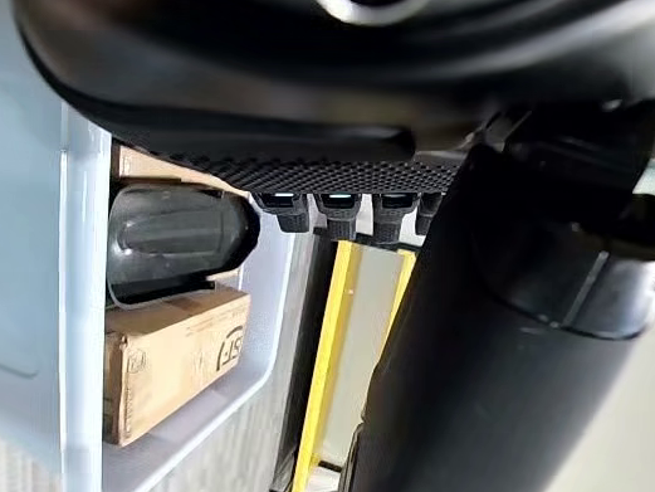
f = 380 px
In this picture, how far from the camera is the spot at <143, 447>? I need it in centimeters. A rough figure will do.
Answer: 44cm
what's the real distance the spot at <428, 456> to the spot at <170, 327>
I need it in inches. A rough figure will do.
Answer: 18in
